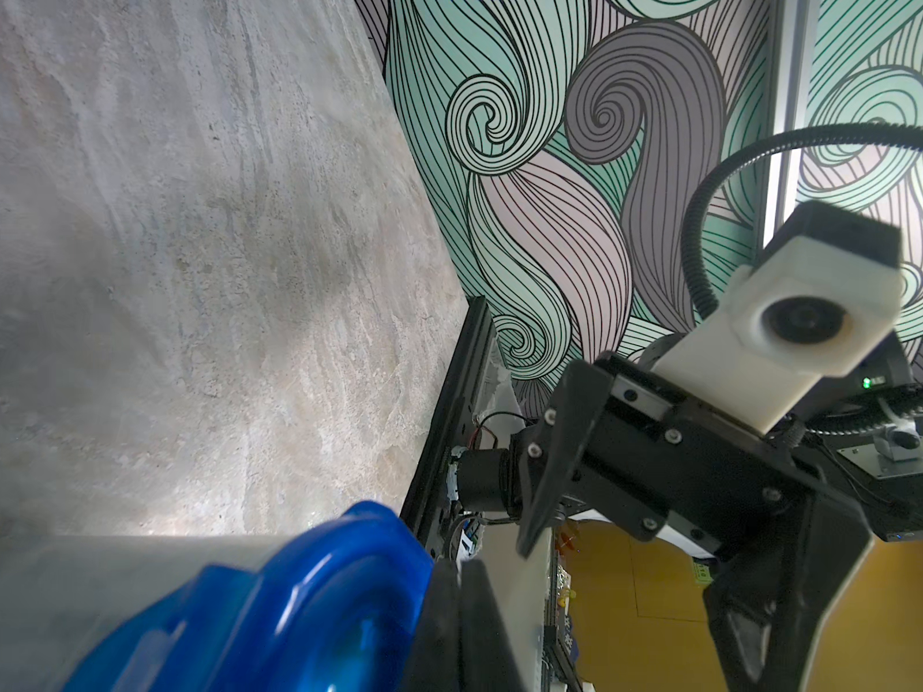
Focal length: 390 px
The blue lid, relative to the gripper: left side or right side? Confirmed: left.
How far does the camera sit from the blue lid? The blue lid sits about 0.077 metres away.
